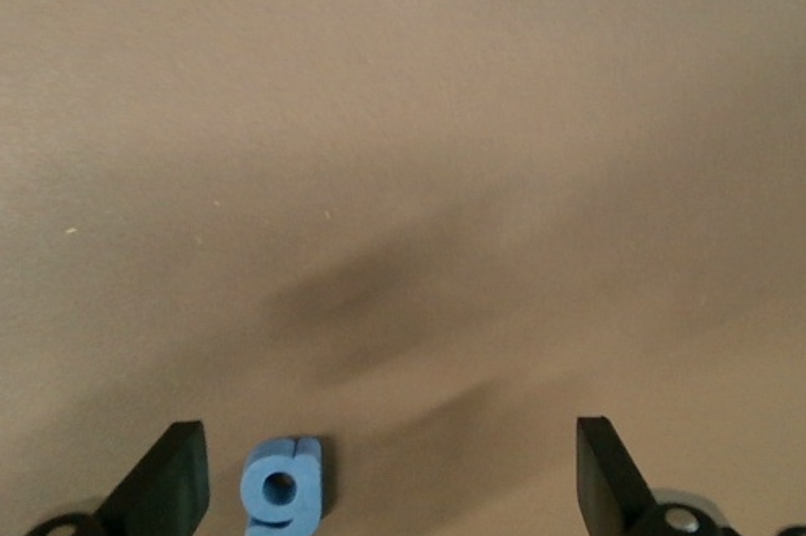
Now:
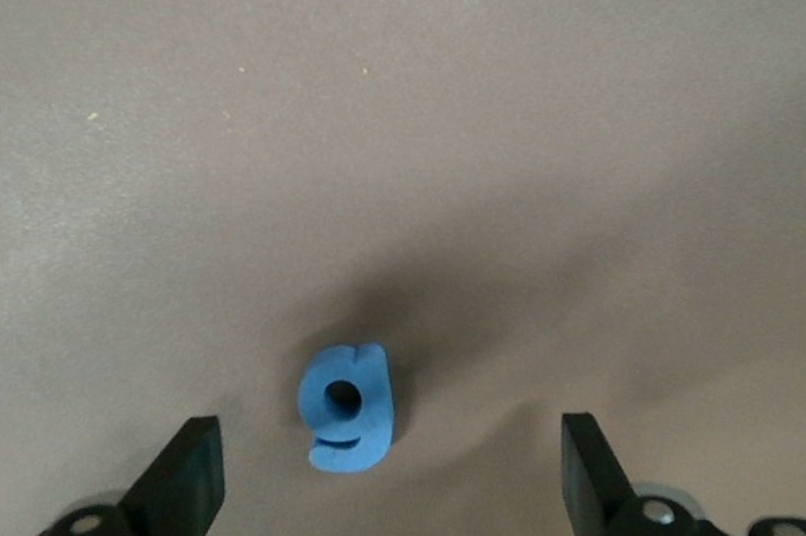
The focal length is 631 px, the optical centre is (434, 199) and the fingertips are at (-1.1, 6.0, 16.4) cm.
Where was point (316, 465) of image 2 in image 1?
out of view
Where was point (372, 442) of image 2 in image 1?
[304, 522]
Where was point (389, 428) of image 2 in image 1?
[320, 512]
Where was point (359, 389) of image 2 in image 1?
[295, 478]
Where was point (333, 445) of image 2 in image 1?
[268, 525]
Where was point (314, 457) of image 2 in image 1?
[250, 534]
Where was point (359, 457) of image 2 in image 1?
[292, 534]
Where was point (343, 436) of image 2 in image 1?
[278, 517]
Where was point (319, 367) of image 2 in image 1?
[262, 460]
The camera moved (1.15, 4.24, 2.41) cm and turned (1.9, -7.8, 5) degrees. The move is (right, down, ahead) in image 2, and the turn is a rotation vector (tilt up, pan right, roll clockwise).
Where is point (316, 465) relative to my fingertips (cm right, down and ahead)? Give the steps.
In image 1: out of view, so can't triangulate
Depth ≈ 16.7 cm
Right of the camera = (x − centre x) × depth / focal length = (316 − 434) × 16.7 / 631 = -3.1 cm
Down from the camera = (y − centre y) × depth / focal length = (465 − 199) × 16.7 / 631 = 7.0 cm
From the fingertips = (right, down, depth) − fingertips = (-3.1, 7.0, 16.7) − (-1.1, 6.0, 16.4) = (-2.0, 1.0, 0.3) cm
Would closing now pinch that exact spot? maybe
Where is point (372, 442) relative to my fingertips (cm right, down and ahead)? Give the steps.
In image 1: (304, 522)
Lens distortion: small
Corrected for the turn = (304, 522) rotated by (-1.9, 7.8, -5) degrees = (419, 550)
Shift in y = 550 − 442 = 108 px
Pixels from centre = 550 − 199 = 351 px
Depth = (focal length × move down − pixels from centre × move ahead) / shift = (631 × 4.24 − 351 × 2.41) / 108 = (2675.44 − 845.91) / 108 = 1829.53 / 108 = 16.9 cm
Right of the camera = (x − centre x) × depth / focal length = (372 − 434) × 16.9 / 631 = -1.7 cm
Down from the camera = (y − centre y) × depth / focal length = (442 − 199) × 16.9 / 631 = 6.5 cm
From the fingertips = (right, down, depth) − fingertips = (-1.7, 6.5, 16.9) − (-1.1, 6.0, 16.4) = (-0.6, 0.5, 0.5) cm
Would closing now pinch that exact spot? yes
